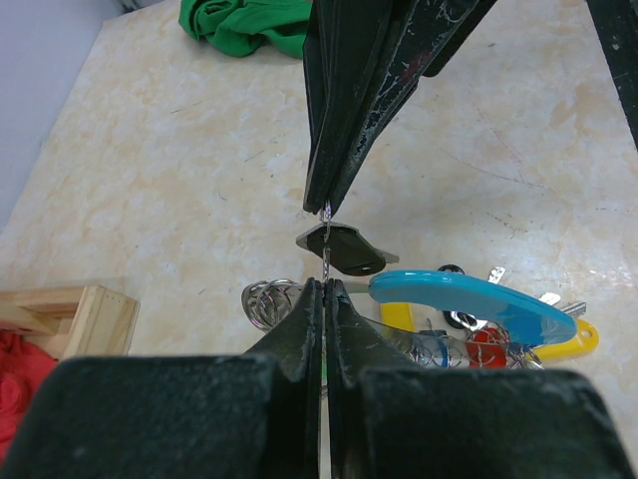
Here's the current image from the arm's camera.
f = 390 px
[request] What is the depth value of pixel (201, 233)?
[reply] around 393 mm
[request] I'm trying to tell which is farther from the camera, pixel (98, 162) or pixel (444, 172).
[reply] pixel (98, 162)
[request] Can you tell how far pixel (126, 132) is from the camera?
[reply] around 517 mm
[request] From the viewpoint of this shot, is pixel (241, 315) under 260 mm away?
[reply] nope
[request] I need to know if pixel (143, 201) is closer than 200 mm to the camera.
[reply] nope
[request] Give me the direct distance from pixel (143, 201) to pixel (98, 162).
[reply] around 125 mm
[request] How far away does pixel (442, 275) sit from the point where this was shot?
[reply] around 135 mm
